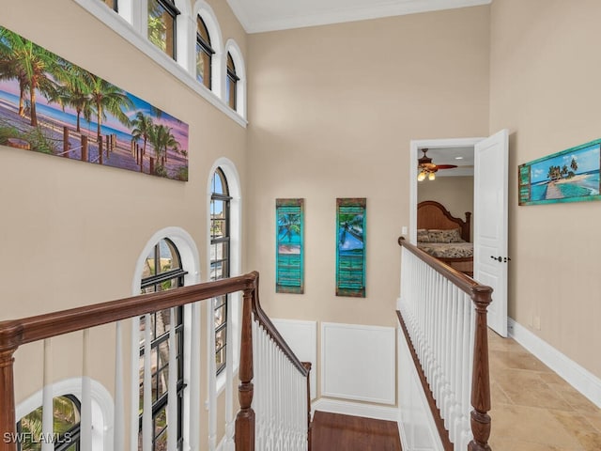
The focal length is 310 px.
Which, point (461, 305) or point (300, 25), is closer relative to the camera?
point (461, 305)

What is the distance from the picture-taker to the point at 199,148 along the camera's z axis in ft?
11.1

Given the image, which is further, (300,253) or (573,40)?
(300,253)

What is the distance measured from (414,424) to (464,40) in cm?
443

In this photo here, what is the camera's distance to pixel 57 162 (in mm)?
1825

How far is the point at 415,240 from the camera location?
417 cm

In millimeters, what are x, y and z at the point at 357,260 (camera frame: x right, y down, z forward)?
(786, 487, 4340)

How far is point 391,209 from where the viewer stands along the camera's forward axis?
14.0 feet

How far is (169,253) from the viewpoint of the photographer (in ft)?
10.3

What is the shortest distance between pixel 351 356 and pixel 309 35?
179 inches

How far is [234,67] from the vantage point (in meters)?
4.44

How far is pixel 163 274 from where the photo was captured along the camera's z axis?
2.99 m

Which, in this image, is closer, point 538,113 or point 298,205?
point 538,113

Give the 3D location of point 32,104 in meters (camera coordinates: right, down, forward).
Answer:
(-1.41, -0.64, 1.65)

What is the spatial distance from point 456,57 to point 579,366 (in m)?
3.66

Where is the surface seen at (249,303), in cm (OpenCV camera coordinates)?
(-23, 35, 140)

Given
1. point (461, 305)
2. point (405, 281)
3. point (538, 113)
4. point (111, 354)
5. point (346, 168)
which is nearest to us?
point (461, 305)

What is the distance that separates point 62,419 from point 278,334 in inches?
59.0

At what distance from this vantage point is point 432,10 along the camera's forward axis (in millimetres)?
4094

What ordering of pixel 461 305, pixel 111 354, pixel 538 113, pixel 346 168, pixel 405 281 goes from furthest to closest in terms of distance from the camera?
pixel 346 168 > pixel 405 281 > pixel 538 113 > pixel 111 354 > pixel 461 305

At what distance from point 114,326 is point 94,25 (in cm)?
202

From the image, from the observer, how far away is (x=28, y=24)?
1.65 metres

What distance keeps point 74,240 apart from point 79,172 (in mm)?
422
